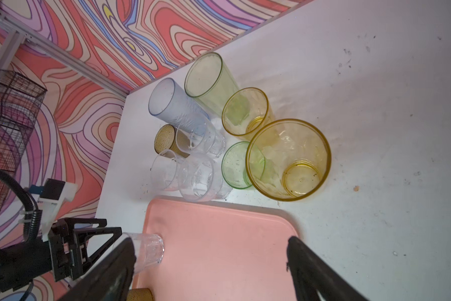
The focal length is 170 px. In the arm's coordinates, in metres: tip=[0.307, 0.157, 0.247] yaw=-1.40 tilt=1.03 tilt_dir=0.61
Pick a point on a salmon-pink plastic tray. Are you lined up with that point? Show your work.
Salmon-pink plastic tray: pixel (225, 260)
Spot straight below the gripper: (290, 235)
Error right in the picture ≈ -0.123 m
Error up in the picture ≈ -0.040 m
Picture right, in the arm's axes = (cos(yaw), sin(yaw)) = (cos(-1.40), sin(-1.40)) = (0.170, -0.985)
Picture up, in the arm's axes = (-sin(yaw), cos(yaw)) = (0.985, 0.170)
Move = error right × picture right + error up × picture up = -0.123 × (0.170, -0.985) + (-0.040) × (0.985, 0.170) = (-0.060, 0.114) m
Goal = tip + move = (0.307, 0.157) + (-0.060, 0.114) = (0.247, 0.271) m
Length of the move = √((-0.060)² + 0.114²) = 0.129 m
Lined up (within 0.02 m)? 0.129 ≥ 0.02, so no
